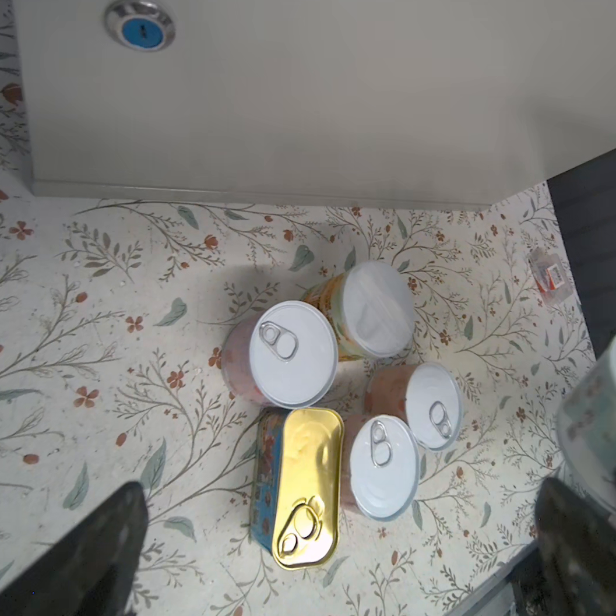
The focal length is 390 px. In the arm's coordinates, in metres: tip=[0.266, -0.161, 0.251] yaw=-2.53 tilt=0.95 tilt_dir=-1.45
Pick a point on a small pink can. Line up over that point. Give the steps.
Small pink can: pixel (282, 348)
Going straight down, the gripper lands at: (151, 454)
Error right in the picture ≈ 0.071 m
Error up in the picture ≈ 0.068 m
Picture right, in the arm's axes = (cos(yaw), sin(yaw)) = (cos(-2.53), sin(-2.53)) = (-0.819, -0.574)
Picture up, in the arm's axes = (-sin(yaw), cos(yaw)) = (0.574, -0.819)
Move = error right × picture right + error up × picture up = 0.071 × (-0.819, -0.574) + 0.068 × (0.574, -0.819) = (-0.019, -0.096) m
Target = tip + move = (0.266, -0.161) + (-0.019, -0.096) = (0.247, -0.257) m
Length of the move = √((-0.019)² + (-0.096)²) = 0.098 m
Lined up already (within 0.02 m)? 0.098 ≥ 0.02, so no
